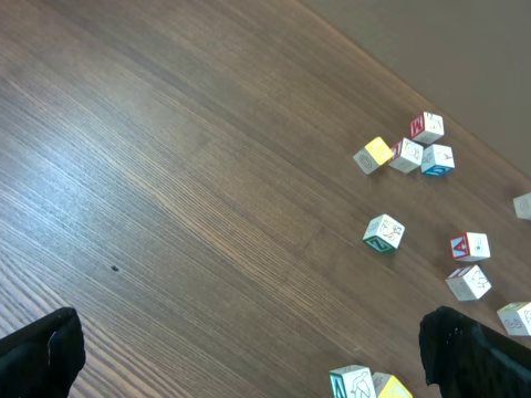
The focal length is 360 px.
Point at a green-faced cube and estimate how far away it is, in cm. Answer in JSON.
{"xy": [386, 230], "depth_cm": 40.5}
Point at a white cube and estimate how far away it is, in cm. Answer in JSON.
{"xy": [519, 315], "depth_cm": 41.7}
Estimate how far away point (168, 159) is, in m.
0.39
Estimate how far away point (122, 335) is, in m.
0.32
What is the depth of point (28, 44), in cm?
39.5
